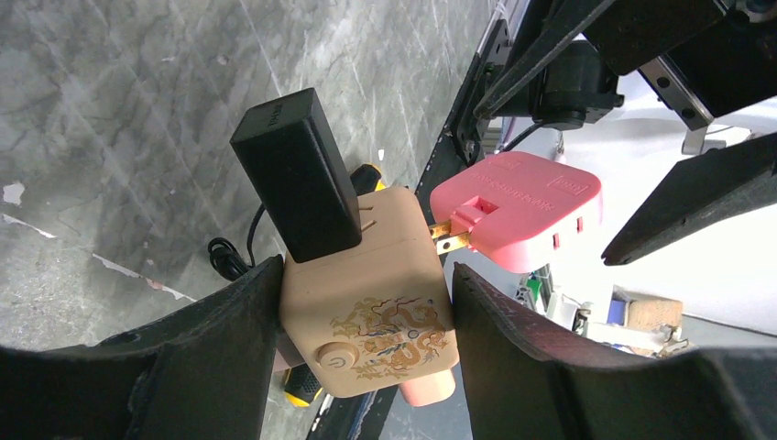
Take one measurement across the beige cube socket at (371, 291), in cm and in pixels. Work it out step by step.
True size ≈ 5.4 cm
Opposite edges: (281, 317), (442, 272)
Apparent size = √((442 - 281)² + (317 - 272)²) = 167 px
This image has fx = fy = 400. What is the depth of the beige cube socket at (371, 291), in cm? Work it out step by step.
Distance = focal length × true size / apparent size = 400 × 5.4 / 167 = 12.9 cm
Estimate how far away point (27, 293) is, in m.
0.158
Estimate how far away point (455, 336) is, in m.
0.137
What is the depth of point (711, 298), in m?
2.027
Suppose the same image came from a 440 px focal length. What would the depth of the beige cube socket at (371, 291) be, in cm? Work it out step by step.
Distance = focal length × true size / apparent size = 440 × 5.4 / 167 = 14.2 cm
